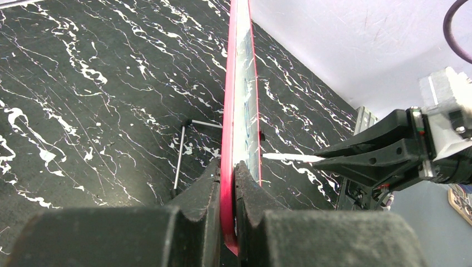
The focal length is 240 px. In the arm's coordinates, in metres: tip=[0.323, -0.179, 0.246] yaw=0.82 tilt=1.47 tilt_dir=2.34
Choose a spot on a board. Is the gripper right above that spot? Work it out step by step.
Board: at (235, 138)
Where the gripper would land: (227, 164)
Error right in the image ≈ -0.004 m
Error up in the image ≈ 0.009 m
Image right, in the arm's axes = (cos(yaw), sin(yaw)) = (cos(0.82), sin(0.82)) = (0.682, 0.731)
Image up, in the arm's axes = (-sin(yaw), cos(yaw)) = (-0.731, 0.682)
Move = error right × image right + error up × image up = -0.004 × (0.682, 0.731) + 0.009 × (-0.731, 0.682) = (-0.009, 0.003) m
Target = tip + move = (0.323, -0.179) + (-0.009, 0.003) = (0.314, -0.176) m
Length of the move = √((-0.009)² + 0.003²) = 0.009 m
Lined up (within 0.02 m)? 0.009 < 0.02, so yes
